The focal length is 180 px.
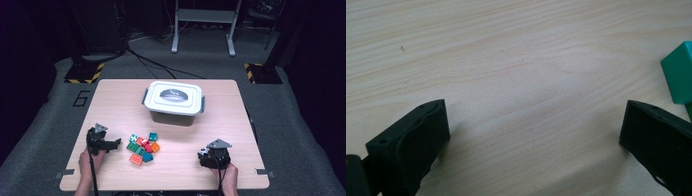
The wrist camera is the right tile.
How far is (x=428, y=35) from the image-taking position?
0.130 metres

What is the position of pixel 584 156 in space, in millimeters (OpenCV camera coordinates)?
(34, 30, 92)

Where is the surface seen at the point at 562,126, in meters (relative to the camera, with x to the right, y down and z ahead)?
(0.024, 0.016, 0.099)

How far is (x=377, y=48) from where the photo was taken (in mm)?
125

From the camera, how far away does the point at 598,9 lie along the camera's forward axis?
141mm

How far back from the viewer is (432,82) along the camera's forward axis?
0.112m

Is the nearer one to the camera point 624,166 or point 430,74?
point 624,166

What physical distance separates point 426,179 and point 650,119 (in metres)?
0.104

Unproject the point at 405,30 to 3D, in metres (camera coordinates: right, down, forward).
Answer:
(-0.085, -0.051, 0.132)

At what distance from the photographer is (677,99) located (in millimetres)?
102

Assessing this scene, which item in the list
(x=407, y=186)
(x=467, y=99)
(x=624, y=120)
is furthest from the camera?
(x=467, y=99)

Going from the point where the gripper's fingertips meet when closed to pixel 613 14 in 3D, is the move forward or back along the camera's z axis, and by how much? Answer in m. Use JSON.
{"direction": "forward", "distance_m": 0.025}

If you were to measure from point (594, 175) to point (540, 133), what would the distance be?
3.4cm

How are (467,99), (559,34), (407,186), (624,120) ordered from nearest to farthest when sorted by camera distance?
1. (407,186)
2. (624,120)
3. (467,99)
4. (559,34)

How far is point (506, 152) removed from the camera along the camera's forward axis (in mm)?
93

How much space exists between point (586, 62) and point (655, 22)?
0.071 meters

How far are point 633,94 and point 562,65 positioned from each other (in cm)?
4.7

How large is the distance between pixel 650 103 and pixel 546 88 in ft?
0.205

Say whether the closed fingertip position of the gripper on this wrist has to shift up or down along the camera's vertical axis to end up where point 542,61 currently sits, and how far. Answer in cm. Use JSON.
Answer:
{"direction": "up", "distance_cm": 3.2}

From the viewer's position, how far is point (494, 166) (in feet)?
0.294

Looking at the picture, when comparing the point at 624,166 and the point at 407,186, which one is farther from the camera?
the point at 624,166

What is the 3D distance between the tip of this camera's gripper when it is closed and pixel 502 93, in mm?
23

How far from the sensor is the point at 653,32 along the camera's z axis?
130mm

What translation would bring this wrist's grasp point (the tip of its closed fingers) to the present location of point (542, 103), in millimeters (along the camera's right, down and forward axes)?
(4, -4, -8)

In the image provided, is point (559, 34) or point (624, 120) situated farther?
point (559, 34)

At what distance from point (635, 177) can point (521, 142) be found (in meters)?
0.059

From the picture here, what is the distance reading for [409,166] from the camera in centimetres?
5.8
